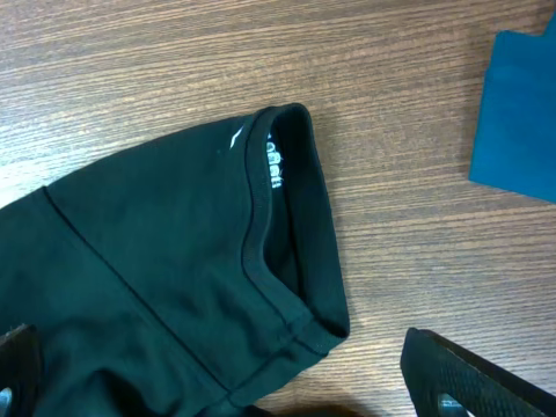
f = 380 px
how far left-right is the dark fabric @ (116, 261) relative to the hand
I'd say 70mm to the left.
how far left-right is the bright blue garment @ (539, 148) relative to the hand
I'd say 158mm to the right.
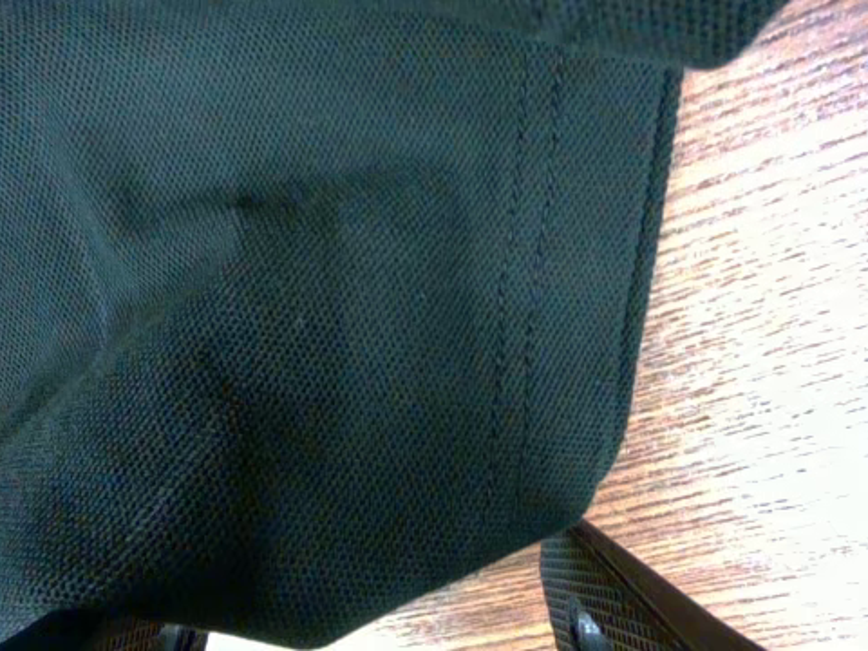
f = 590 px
how far left-right is the dark fabric @ (237, 237) relative to the hand
I'd say 22mm to the left.
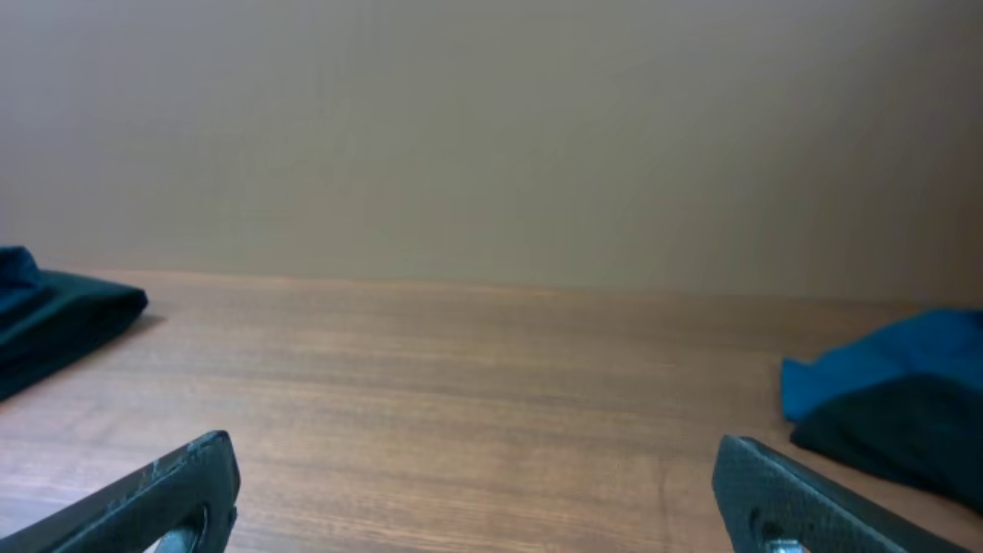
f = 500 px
how far left-right is the dark fabric @ (899, 429) relative to the hand
I'd say 293mm to the right.
